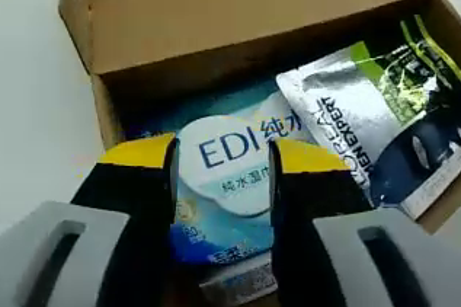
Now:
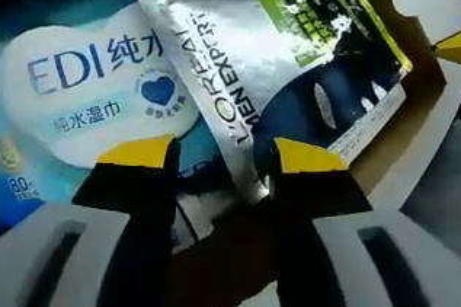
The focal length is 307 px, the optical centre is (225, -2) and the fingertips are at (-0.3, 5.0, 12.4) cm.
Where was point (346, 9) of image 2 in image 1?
[435, 71]
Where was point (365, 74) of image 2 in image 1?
[452, 123]
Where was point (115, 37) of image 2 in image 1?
[265, 119]
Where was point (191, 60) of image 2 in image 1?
[324, 131]
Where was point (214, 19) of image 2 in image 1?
[337, 99]
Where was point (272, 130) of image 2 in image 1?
[384, 174]
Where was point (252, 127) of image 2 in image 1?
[369, 173]
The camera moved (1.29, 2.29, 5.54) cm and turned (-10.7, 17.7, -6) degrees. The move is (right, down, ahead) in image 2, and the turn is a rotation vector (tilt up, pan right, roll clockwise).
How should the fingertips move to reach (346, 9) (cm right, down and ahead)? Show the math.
Same point in image 1: (435, 71)
Lens distortion: too large to triangulate
Depth: about 19.6 cm
Right of the camera: about 8.2 cm
Down from the camera: about 0.7 cm
Offset = (right, down, depth) - fingertips = (8.2, 0.7, 19.6) - (-0.3, 5.0, 12.4) = (8.5, -4.3, 7.2) cm
Would closing now pinch that exact spot? no
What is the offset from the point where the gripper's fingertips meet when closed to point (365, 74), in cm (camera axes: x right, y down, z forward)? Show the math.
Same point in image 1: (452, 123)
Lens distortion: too large to triangulate
Depth: about 17.0 cm
Right of the camera: about 8.6 cm
Down from the camera: about 4.7 cm
Offset = (right, down, depth) - fingertips = (8.6, 4.7, 17.0) - (-0.3, 5.0, 12.4) = (8.9, -0.3, 4.6) cm
Would closing now pinch that exact spot? no
